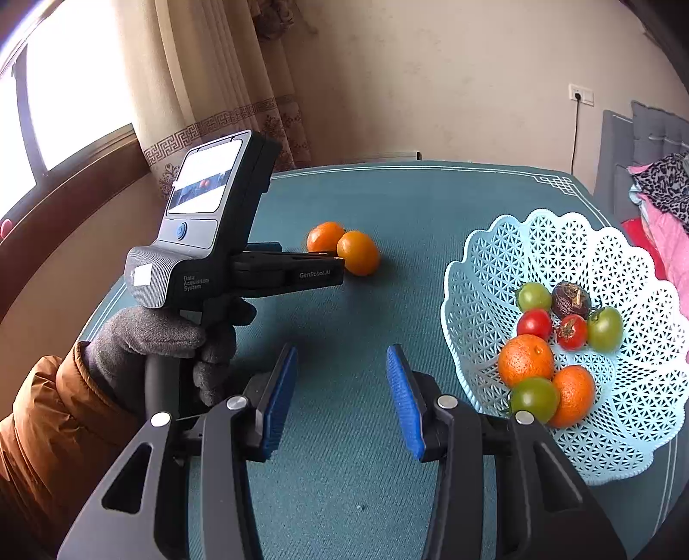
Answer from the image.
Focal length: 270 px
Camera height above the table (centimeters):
17.2
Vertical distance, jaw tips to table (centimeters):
5.7
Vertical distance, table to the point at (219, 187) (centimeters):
13.3
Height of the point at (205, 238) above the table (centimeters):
11.6
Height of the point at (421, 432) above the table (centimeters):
8.9
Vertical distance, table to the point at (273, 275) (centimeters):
7.9
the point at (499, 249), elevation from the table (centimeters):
3.8
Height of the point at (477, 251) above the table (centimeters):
4.5
